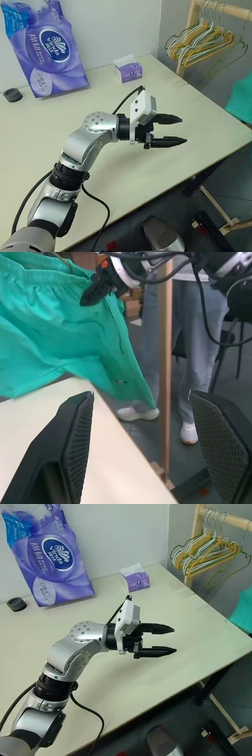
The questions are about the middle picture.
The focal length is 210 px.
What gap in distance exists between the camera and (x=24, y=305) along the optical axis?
1.228 feet

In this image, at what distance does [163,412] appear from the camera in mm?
844

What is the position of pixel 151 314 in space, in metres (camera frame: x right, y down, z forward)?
(0.110, -0.275, 0.896)

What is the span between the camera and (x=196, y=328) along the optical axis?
0.821 meters

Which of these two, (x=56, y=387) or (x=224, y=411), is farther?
(x=56, y=387)

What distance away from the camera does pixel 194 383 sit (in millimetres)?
962

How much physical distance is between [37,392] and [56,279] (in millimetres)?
238

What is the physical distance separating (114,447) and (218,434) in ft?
0.834

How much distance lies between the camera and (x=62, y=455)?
6.0cm

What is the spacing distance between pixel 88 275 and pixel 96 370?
0.660 ft

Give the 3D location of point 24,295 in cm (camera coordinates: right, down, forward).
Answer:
(-18.3, -14.9, 37.2)

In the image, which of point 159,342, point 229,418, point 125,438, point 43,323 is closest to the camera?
point 229,418

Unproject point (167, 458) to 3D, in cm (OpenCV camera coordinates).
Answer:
(19.7, 38.4, 98.8)

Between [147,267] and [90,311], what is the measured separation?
0.439 feet

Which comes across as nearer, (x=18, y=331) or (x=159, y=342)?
(x=18, y=331)

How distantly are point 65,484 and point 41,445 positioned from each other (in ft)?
0.047

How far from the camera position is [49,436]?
0.222 feet

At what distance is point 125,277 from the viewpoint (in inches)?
11.86

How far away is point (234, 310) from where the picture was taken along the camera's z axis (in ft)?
0.943

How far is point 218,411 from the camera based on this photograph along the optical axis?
7.5cm

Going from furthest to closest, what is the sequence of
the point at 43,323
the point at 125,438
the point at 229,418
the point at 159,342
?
the point at 159,342 → the point at 43,323 → the point at 125,438 → the point at 229,418

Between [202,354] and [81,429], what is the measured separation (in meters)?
0.875
